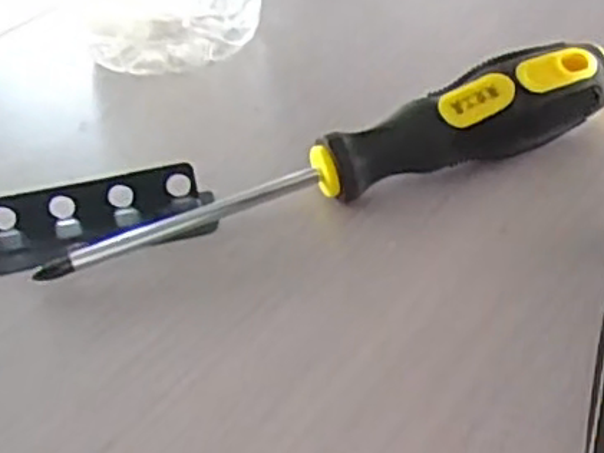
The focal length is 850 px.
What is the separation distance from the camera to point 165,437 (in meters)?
0.217

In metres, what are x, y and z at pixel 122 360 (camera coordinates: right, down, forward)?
(-0.051, 0.038, 0.240)

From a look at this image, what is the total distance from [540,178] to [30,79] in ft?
0.755

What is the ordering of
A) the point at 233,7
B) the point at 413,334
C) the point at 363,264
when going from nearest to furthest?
the point at 413,334, the point at 363,264, the point at 233,7

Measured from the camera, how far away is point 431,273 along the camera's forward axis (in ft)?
0.849

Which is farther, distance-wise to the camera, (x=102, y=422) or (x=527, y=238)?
(x=527, y=238)

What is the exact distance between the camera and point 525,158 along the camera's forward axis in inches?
11.65

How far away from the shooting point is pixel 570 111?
288mm

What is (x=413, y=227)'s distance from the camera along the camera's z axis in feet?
0.907

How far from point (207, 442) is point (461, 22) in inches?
9.90

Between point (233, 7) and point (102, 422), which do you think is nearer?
point (102, 422)

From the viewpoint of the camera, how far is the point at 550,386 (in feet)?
0.719

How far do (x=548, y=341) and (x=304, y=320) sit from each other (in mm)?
68

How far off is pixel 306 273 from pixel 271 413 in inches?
2.25

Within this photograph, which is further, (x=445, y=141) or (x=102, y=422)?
(x=445, y=141)

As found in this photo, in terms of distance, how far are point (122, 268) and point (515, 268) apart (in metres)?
0.121

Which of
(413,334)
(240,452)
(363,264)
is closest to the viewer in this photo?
(240,452)

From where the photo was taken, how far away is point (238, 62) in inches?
15.12

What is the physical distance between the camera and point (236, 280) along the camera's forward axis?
0.264 m

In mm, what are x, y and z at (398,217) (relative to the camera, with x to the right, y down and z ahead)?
(32, -3, 280)

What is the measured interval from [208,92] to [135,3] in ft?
0.251

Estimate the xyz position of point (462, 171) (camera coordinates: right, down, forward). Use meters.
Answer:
(0.055, -0.019, 0.295)

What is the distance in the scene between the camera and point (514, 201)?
0.922ft
